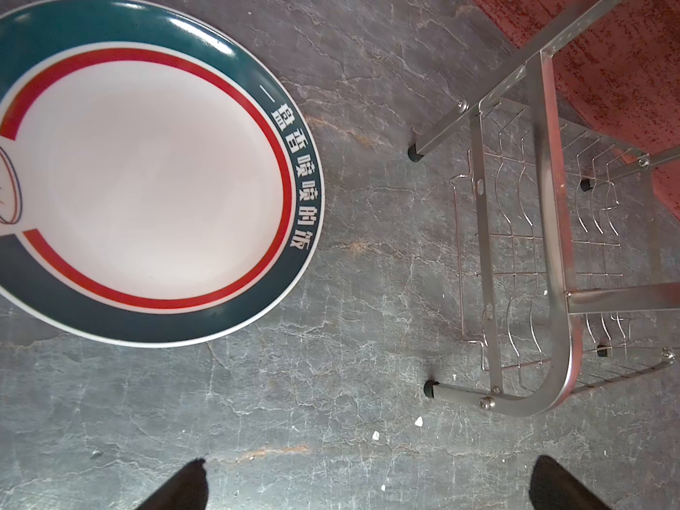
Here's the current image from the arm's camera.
### In this wrist-cam shot, is the dish rack at (565,333) on the left or the right side of the fingers?
right

### Which way should the end effector shift to line up with the plate at (121,165), left or right?
left

### Along the approach axis only, how far from the fingertips to the dish rack at (565,333)? (in cm)
10.4 centimeters

